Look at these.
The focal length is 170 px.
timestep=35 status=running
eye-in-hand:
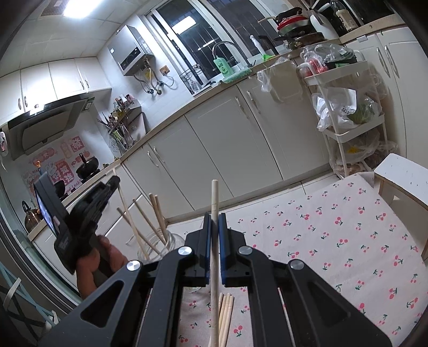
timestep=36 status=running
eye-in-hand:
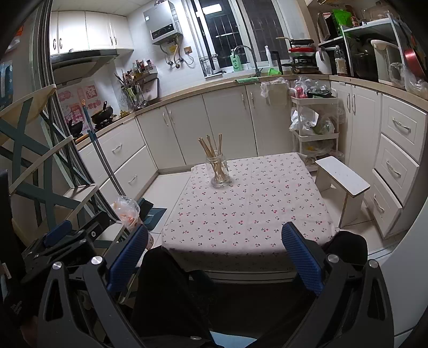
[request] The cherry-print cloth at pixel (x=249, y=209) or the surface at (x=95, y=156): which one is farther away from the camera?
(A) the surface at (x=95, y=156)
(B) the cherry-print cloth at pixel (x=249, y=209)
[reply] A
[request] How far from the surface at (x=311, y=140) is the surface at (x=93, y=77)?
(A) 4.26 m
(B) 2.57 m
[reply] B
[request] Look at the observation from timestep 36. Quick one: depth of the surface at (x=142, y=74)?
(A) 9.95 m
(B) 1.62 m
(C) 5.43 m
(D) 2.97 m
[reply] B
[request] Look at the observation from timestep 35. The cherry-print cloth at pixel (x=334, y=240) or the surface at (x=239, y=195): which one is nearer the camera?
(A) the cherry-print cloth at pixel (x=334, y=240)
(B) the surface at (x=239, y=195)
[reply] A
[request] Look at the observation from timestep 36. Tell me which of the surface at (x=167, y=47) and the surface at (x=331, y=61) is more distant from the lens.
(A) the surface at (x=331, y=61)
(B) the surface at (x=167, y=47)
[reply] B
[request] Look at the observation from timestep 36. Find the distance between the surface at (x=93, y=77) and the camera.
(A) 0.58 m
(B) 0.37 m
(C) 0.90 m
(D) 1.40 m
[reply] D
